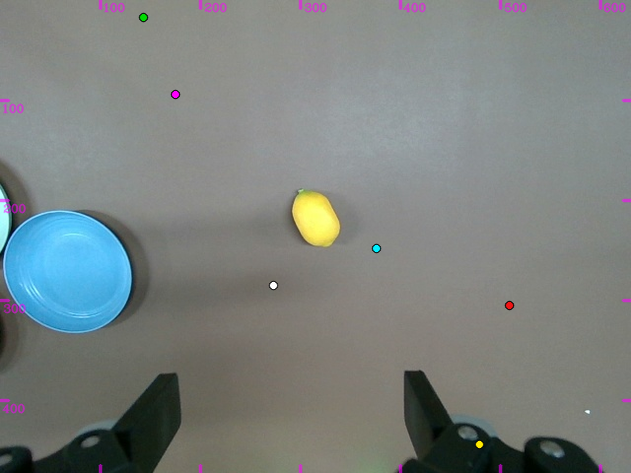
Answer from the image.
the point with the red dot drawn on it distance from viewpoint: 626 mm
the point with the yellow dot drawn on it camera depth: 99 mm
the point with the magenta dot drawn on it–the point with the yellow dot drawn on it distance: 599 mm
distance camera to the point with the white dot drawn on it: 622 mm
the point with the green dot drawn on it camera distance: 550 mm
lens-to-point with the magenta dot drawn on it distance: 568 mm
